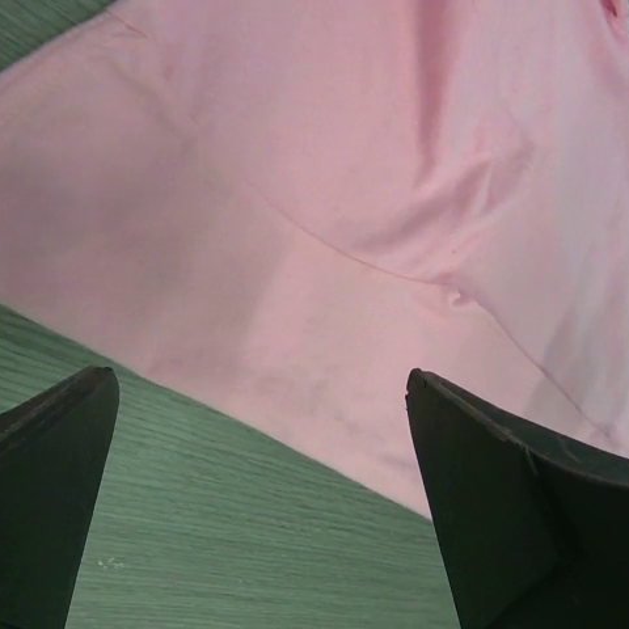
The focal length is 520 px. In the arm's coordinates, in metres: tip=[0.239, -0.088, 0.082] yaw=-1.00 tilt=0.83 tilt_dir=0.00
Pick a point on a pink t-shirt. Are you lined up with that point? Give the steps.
Pink t-shirt: pixel (281, 203)
Going straight down, the gripper lands at: (173, 331)
Gap right in the picture ~ 0.048 m
Gap up in the picture ~ 0.050 m
Picture right, in the arm's axes = (cos(yaw), sin(yaw)) = (cos(-1.00), sin(-1.00)) = (0.540, -0.841)
Picture up, in the arm's axes = (-sin(yaw), cos(yaw)) = (0.841, 0.540)
Move = gap right * picture right + gap up * picture up = 0.048 * (0.540, -0.841) + 0.050 * (0.841, 0.540) = (0.068, -0.013) m
Target = tip + move = (0.239, -0.088) + (0.068, -0.013) = (0.307, -0.101) m
Length of the move = sqrt(0.068**2 + (-0.013)**2) = 0.069 m
Lined up (within 0.02 m)? 0.069 >= 0.02, so no
